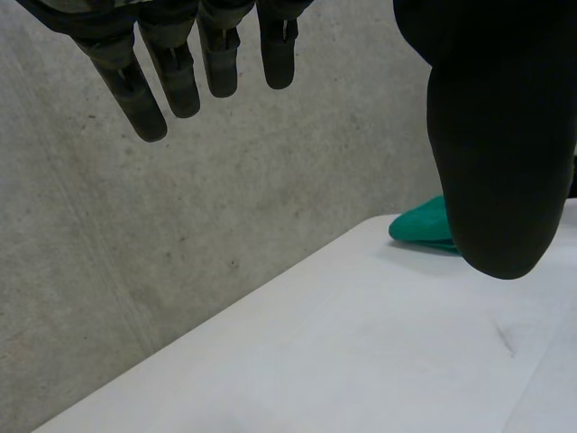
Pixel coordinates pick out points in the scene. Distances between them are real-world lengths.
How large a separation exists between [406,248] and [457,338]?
1.000ft

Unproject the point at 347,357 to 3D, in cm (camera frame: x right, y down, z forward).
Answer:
(6.9, 16.5, 42.1)

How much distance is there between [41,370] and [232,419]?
35.6 cm

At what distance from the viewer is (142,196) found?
2.115ft

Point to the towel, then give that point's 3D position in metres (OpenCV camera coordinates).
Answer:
(421, 225), at (0.237, 0.012, 0.633)

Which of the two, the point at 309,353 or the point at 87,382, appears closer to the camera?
the point at 309,353

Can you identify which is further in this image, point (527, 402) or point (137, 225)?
point (137, 225)

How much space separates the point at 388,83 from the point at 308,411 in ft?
3.222

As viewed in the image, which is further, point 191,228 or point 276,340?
point 191,228

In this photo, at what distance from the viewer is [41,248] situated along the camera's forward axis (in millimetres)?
552

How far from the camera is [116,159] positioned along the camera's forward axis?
62.2 cm

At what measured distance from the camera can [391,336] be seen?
1.405 ft

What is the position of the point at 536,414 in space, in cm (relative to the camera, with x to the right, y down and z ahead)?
(19.2, 15.1, 27.2)

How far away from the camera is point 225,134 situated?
2.455 feet

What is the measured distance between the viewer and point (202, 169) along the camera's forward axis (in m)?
0.715

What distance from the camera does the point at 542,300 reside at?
39.4 cm

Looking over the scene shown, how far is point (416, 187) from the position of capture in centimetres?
113.6

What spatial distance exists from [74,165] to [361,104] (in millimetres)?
736
